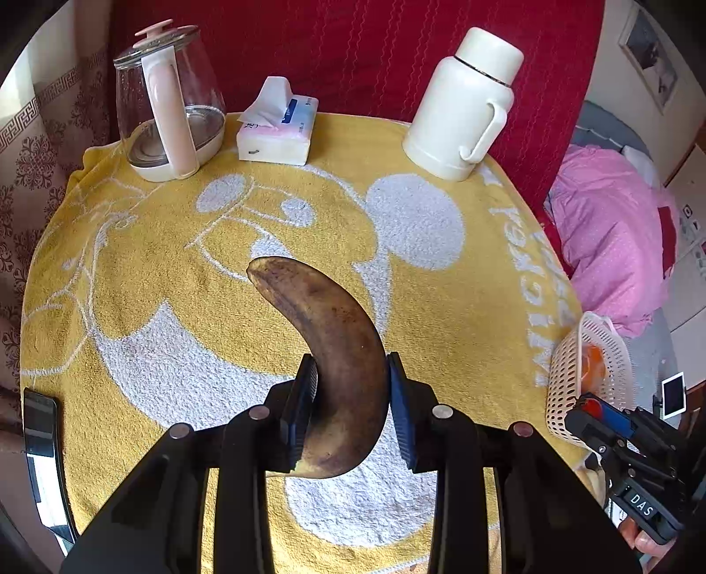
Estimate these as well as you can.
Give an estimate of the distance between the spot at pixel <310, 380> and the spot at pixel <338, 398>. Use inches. Approximately 0.5 in.
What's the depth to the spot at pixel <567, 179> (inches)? It's about 37.1 in away.
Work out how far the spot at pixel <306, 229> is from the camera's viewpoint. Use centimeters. Looks like 27.4 cm.
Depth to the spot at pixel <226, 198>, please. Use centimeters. 27.5 cm or so.
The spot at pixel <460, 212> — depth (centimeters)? Roughly 34.5 cm from the viewpoint.
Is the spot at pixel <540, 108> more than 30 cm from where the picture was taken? yes
